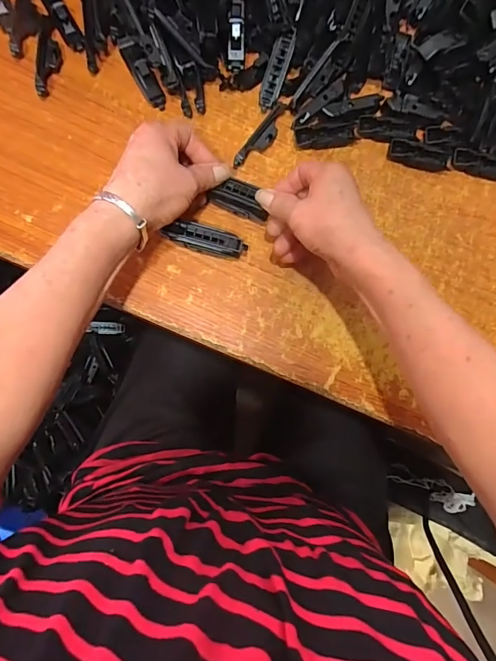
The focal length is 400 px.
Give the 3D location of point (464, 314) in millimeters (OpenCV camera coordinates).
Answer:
(222, -16, 411)

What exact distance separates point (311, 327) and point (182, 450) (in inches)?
7.91

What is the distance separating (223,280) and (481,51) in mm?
337

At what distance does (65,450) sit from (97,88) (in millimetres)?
539

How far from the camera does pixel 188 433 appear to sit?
1.506ft

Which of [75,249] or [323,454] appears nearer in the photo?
[75,249]

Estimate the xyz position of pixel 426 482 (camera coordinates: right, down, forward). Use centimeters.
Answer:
(24.7, 21.1, 55.5)

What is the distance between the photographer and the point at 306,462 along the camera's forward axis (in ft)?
1.529

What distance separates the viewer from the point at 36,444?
25.54 inches

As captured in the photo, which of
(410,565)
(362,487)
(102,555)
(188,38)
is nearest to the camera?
(102,555)

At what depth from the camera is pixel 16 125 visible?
38.6 centimetres

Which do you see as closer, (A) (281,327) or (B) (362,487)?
(A) (281,327)

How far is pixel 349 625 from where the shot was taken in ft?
0.675

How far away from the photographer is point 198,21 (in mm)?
365

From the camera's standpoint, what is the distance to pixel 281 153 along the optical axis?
41.5 centimetres

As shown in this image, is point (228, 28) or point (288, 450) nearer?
point (228, 28)

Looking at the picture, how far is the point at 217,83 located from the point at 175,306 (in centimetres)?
23.6

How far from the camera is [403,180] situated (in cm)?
42.4

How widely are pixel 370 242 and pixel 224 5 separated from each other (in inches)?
10.89

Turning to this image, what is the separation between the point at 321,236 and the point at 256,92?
0.691ft

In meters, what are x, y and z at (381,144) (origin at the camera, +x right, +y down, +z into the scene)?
(0.142, -0.197, 0.425)

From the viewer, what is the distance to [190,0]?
0.381 metres

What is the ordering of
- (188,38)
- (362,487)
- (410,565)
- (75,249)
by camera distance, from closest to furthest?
(75,249), (188,38), (362,487), (410,565)
